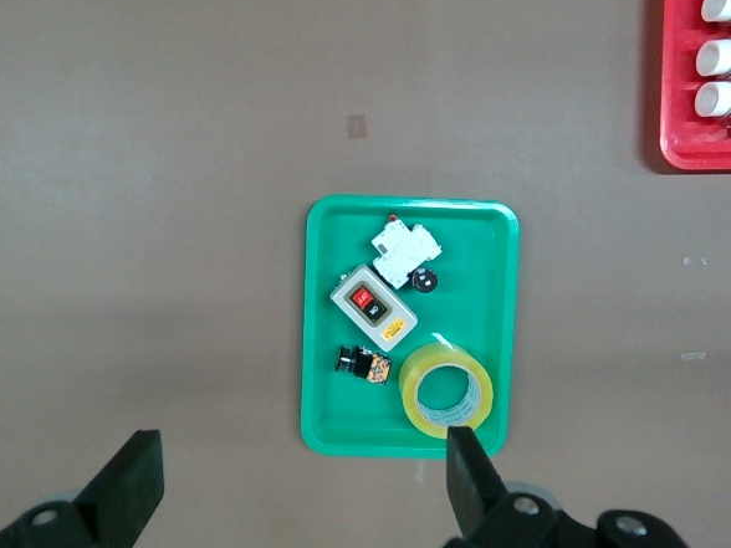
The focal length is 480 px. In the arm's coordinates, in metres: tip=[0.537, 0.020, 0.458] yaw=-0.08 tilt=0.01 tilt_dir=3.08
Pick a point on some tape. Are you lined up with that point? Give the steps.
Tape: at (413, 389)
Spot straight below the gripper: (334, 272)
Error right in the picture ≈ 0.093 m
Error up in the picture ≈ -0.140 m
Picture right, in the arm's axes = (cos(yaw), sin(yaw)) = (cos(-0.08), sin(-0.08)) = (0.997, -0.080)
Picture up, in the arm's axes = (-sin(yaw), cos(yaw)) = (0.080, 0.997)
Move = error right * picture right + error up * picture up = 0.093 * (0.997, -0.080) + (-0.140) * (0.080, 0.997) = (0.082, -0.147) m
Goal = tip + move = (0.537, 0.020) + (0.082, -0.147) = (0.619, -0.127) m
Length of the move = sqrt(0.082^2 + (-0.147)^2) = 0.168 m
Lined up (within 0.02 m)? 0.168 >= 0.02, so no
